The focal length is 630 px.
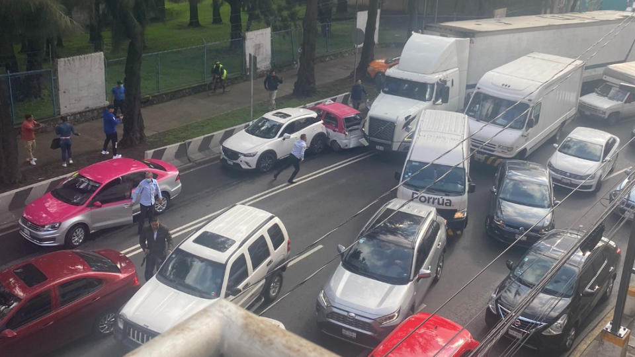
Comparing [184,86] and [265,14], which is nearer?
[184,86]

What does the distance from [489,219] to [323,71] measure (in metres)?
18.2

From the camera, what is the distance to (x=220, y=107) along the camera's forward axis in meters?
26.0

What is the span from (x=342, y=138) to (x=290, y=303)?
31.7ft

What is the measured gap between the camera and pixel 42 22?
57.8 feet

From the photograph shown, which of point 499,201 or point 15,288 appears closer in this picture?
point 15,288

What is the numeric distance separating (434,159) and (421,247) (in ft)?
12.0

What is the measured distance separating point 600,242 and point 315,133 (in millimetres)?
10171

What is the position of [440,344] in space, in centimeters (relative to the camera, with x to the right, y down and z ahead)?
(194, 263, 996)

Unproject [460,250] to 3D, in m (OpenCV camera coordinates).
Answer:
(3.57, 1.80, 15.77)

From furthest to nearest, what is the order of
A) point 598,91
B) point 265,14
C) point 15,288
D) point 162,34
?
point 162,34 > point 265,14 > point 598,91 > point 15,288

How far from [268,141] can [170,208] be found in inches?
158

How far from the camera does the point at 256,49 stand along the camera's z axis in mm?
30156

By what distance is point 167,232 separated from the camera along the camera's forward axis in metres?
13.0

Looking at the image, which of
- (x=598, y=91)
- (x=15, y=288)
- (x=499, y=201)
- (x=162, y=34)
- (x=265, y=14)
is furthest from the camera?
(x=162, y=34)

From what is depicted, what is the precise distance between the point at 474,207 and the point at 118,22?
12415 mm

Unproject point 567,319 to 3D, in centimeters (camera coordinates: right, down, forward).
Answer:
(469, 264, 1180)

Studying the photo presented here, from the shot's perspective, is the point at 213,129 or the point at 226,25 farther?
the point at 226,25

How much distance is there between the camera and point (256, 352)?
3.66 meters

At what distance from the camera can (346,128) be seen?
21.8 m

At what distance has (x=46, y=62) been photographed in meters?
28.8

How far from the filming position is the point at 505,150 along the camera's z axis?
20.3 metres

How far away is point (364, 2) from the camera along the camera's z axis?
1957 inches
